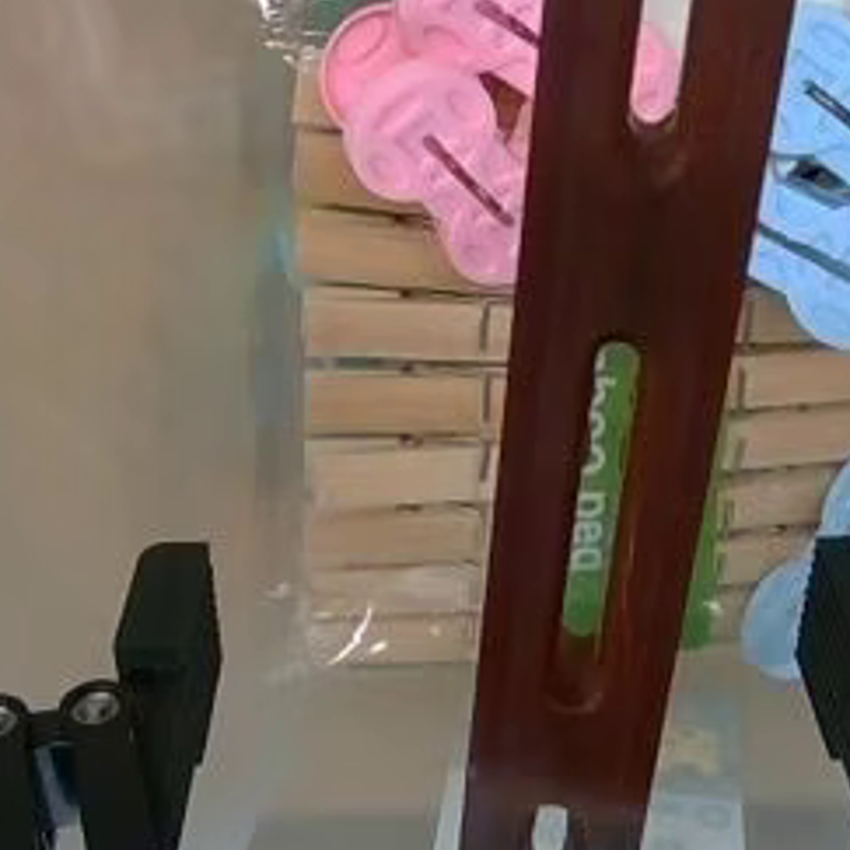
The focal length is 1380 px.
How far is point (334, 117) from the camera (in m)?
0.243
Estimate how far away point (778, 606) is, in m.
0.292
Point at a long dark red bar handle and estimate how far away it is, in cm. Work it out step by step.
Location: (638, 215)
Edge pixels: (526, 221), (748, 245)
Apparent span = sqrt((748 - 526)^2 + (245 - 221)^2) = 223 px
Real span: about 1.8 cm
Depth = focal length * real span / apparent span = 1380 * 1.8 / 223 = 11.1 cm
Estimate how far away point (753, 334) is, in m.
0.275
